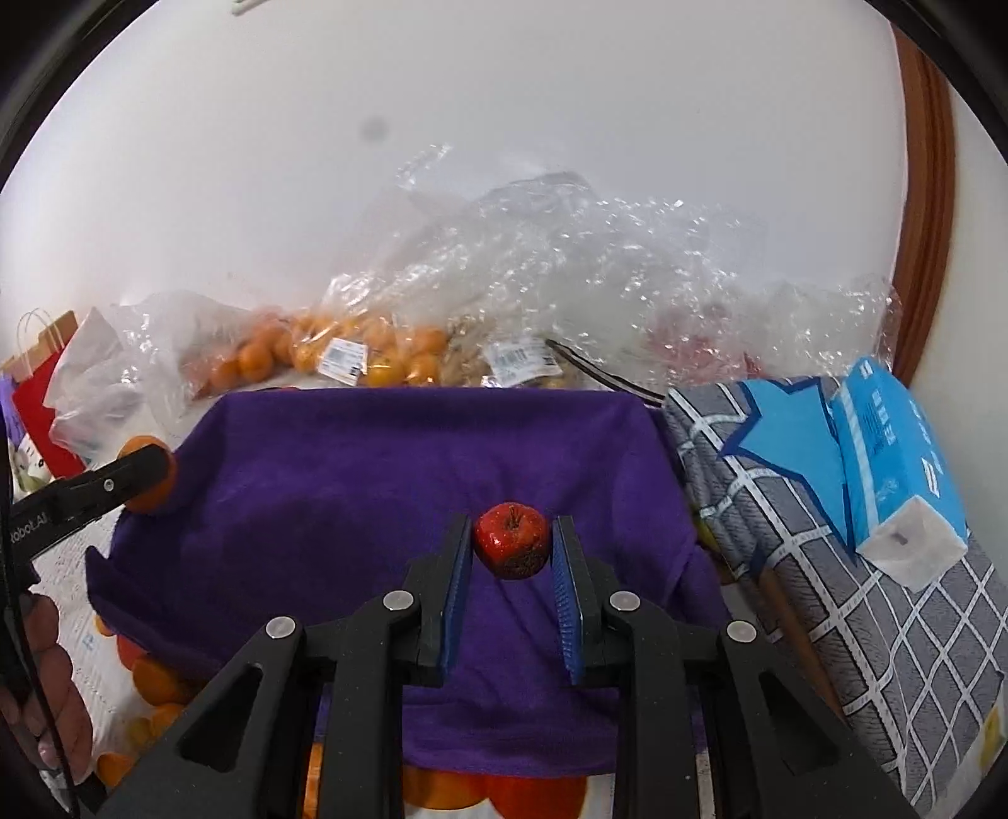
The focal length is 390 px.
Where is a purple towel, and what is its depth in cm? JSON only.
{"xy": [302, 504], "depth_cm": 21.5}
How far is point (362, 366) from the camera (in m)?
0.31
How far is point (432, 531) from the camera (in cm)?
20.5
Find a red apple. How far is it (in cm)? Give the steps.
Pixel: (512, 533)
Endpoints: (512, 503), (512, 579)
Size in the image = 579 - 503 = 76 px
Physical size: about 2.4 cm
Depth = focal length * physical size / size in the image = 390 * 2.4 / 76 = 12.3 cm
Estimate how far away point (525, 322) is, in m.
0.31
